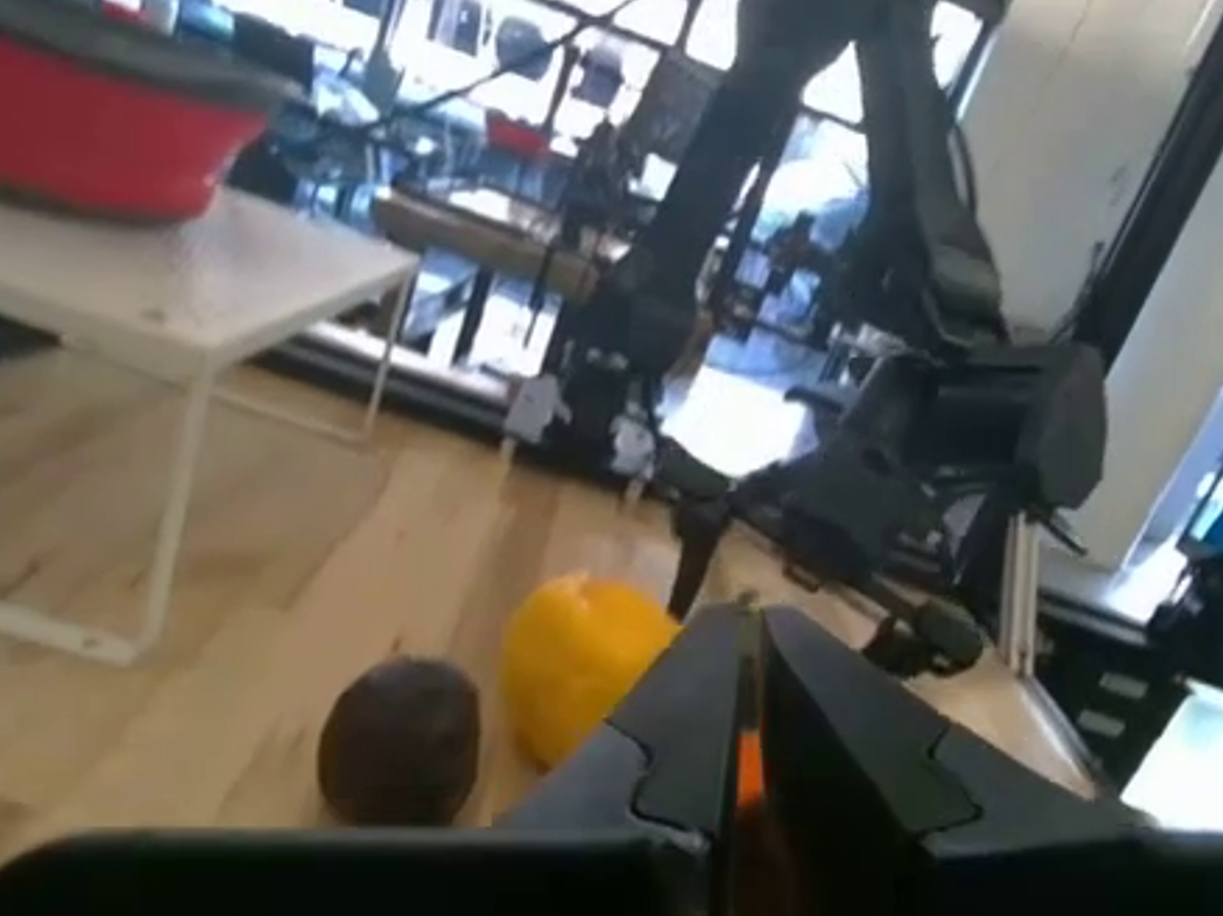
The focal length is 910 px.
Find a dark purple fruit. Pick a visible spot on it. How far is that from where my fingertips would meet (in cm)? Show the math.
Where the fingertips would meet: at (759, 648), depth ≈ 11.0 cm
Dark purple fruit: at (400, 730), depth ≈ 30.2 cm
Forward = object depth − fingertip depth = 30.2 − 11.0 = 19.2 cm
Right of the fingertips ≈ -10.2 cm
Down from the fingertips ≈ 6.1 cm
Straight-line distance = √(forward² + right² + down²) = √(19.2² + (-10.2)² + 6.1²) = 22.6 cm
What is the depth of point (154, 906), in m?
0.034
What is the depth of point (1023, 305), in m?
3.979
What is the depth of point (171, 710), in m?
0.338
